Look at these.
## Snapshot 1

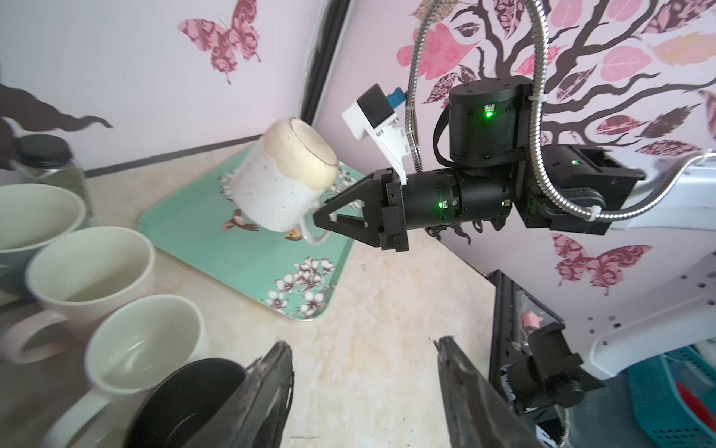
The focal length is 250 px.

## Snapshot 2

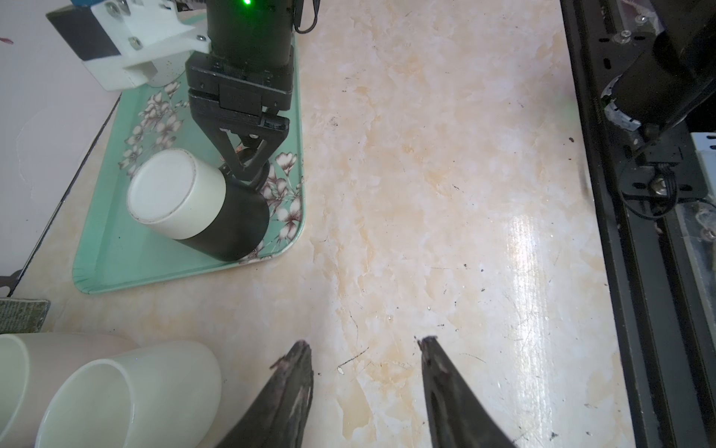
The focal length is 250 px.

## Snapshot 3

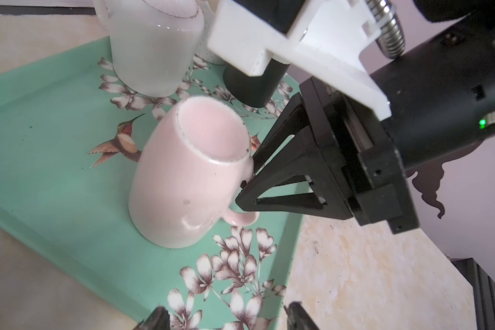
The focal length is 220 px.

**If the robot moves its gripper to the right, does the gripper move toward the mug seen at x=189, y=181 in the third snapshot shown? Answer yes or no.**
No

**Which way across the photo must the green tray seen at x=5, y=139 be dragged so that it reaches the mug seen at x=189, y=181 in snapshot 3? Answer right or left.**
Right

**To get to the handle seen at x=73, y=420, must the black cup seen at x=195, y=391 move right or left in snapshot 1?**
Left

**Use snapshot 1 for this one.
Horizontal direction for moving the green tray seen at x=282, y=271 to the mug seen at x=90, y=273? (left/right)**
Left

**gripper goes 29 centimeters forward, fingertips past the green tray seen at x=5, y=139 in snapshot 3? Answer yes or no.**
Yes

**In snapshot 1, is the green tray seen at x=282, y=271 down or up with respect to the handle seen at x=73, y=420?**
Up

